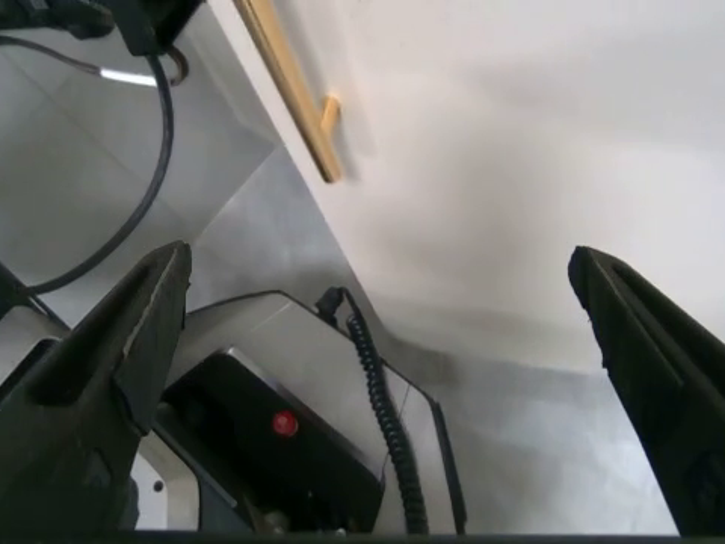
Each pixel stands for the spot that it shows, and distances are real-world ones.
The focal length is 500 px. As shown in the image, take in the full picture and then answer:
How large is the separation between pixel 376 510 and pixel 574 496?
0.943 ft

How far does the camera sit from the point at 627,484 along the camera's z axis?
0.679 m

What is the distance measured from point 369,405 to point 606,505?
0.353 meters

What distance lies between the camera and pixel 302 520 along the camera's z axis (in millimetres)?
611

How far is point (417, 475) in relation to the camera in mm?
626

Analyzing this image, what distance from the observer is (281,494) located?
0.627 meters

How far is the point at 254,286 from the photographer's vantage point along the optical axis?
925mm

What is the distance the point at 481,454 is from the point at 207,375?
417 mm

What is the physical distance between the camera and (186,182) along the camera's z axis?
88.0 cm

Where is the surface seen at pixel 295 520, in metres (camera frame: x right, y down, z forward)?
(-0.083, 0.309, 0.610)

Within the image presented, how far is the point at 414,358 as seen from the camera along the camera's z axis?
2.621 feet

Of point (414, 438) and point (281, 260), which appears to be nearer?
point (414, 438)

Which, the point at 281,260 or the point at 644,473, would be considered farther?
the point at 281,260

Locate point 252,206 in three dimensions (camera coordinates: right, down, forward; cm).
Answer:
(-21.6, -13.0, 97.4)

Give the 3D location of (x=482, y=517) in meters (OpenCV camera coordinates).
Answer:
(0.174, 0.355, 0.716)

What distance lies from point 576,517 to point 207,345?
22.25 inches

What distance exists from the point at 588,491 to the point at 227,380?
1.720 ft

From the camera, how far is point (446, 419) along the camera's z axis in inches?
30.03

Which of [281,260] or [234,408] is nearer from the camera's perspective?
[234,408]

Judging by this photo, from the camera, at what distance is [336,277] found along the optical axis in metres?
0.881

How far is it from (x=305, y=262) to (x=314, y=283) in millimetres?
46
